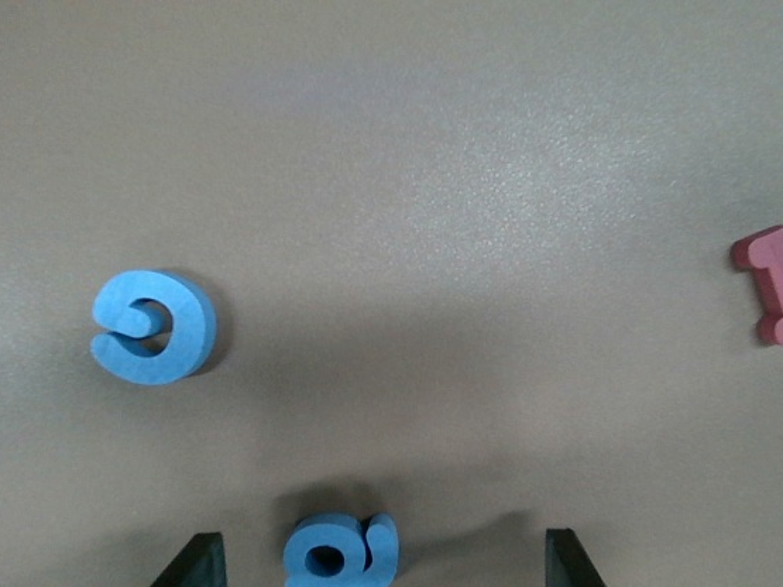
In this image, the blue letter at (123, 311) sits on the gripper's left.
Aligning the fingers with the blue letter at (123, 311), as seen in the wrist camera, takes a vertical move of 6.9 centimeters up.
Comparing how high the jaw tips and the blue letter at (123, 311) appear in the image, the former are lower.
